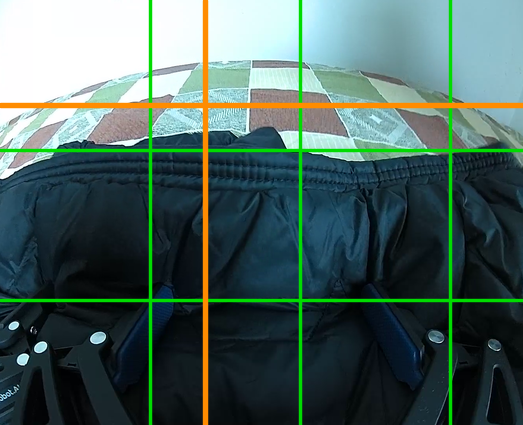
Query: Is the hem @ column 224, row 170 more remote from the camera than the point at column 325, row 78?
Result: No.
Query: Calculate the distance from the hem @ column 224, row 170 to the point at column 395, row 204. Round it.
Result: ~8 centimetres.
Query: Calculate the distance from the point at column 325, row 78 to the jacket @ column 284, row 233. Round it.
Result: ~31 centimetres.
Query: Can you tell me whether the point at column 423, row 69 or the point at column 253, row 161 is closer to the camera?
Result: The point at column 253, row 161.
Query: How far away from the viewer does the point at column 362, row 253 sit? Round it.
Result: ~10 centimetres.
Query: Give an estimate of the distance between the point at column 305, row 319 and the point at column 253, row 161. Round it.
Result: ~7 centimetres.
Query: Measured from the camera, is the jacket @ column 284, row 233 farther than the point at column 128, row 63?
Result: No.
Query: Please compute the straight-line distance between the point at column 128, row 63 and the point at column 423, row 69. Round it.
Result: ~63 centimetres.
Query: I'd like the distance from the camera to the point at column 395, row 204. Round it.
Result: ~10 centimetres.
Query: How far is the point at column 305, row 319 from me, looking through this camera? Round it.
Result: ~10 centimetres.
